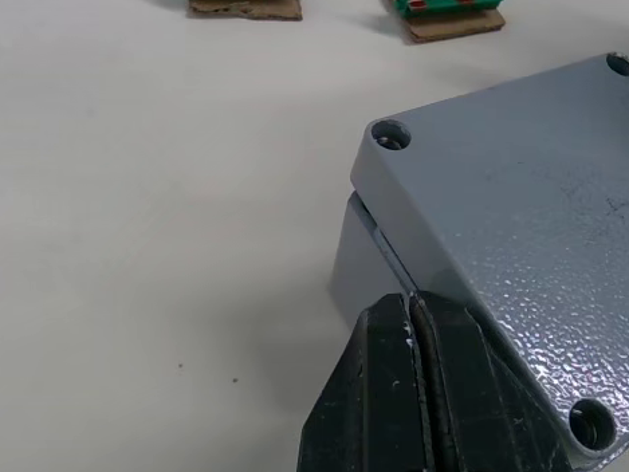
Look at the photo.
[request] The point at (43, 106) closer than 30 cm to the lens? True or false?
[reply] True.
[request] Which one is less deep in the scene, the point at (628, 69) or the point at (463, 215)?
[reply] The point at (463, 215).
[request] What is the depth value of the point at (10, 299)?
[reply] About 13.3 cm.
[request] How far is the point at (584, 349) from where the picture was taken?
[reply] About 8.5 cm.
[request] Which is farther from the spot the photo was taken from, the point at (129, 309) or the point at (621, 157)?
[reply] The point at (129, 309).
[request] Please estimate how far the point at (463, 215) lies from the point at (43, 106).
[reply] About 13.5 cm.
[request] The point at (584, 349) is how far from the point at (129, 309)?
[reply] About 10.4 cm.
